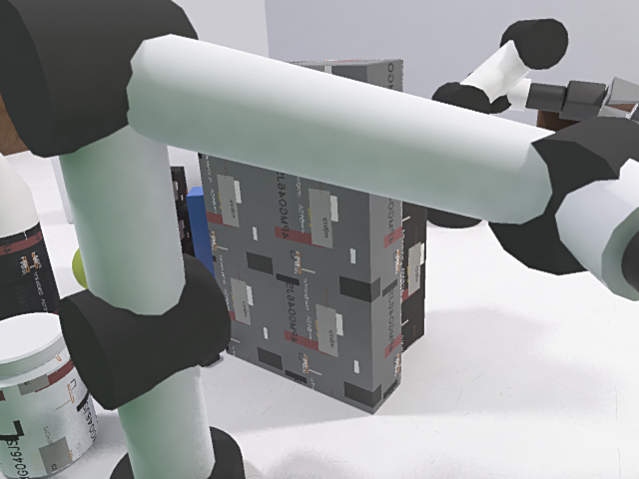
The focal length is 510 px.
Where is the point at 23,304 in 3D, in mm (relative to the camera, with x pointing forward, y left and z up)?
(550, 316, -70)

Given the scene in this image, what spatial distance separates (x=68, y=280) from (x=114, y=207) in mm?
576

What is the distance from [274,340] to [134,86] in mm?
324

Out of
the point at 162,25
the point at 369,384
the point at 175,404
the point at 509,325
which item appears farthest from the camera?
the point at 509,325

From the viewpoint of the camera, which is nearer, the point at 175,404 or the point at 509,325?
the point at 175,404

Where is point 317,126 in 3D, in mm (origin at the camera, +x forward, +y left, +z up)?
(253, 1, 56)

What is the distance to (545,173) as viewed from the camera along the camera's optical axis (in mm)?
264

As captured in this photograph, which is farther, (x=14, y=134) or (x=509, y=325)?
(x=14, y=134)

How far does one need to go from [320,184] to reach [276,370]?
8.60 inches

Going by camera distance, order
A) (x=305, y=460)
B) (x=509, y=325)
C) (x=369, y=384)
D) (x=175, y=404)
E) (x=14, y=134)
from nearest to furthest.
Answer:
1. (x=175, y=404)
2. (x=305, y=460)
3. (x=369, y=384)
4. (x=509, y=325)
5. (x=14, y=134)

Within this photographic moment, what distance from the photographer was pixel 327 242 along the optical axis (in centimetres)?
43.0

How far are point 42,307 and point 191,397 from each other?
1.041 feet

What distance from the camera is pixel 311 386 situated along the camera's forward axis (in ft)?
1.656

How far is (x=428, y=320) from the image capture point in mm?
613

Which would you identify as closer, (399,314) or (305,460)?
(305,460)

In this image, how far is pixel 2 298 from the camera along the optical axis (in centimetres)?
54.0

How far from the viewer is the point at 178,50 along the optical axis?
24.9 centimetres

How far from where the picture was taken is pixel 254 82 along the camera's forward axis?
25.1cm

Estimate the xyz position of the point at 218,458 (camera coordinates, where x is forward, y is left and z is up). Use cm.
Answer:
(38.3, 7.5, -16.3)

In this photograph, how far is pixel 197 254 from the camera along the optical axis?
0.589 meters

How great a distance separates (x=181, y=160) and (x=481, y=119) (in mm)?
858

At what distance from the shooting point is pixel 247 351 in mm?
548

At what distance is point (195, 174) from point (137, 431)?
80.1 centimetres
